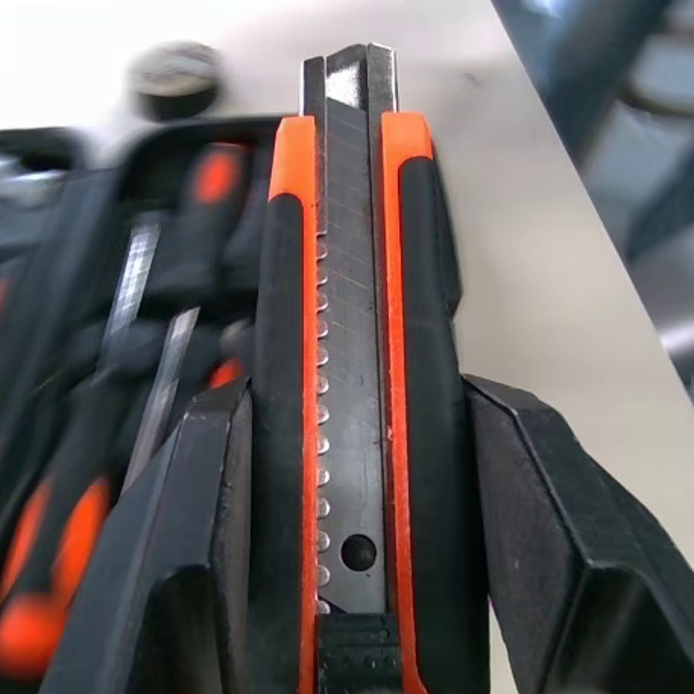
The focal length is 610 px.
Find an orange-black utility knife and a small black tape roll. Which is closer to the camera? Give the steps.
Orange-black utility knife: pixel (353, 381), depth ≈ 9.3 cm
Small black tape roll: pixel (173, 69), depth ≈ 28.2 cm
Compare the depths: 9.3 < 28.2
Closer to the camera: orange-black utility knife
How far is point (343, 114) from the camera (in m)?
0.121
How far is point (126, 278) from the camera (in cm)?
22.2
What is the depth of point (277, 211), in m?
0.107
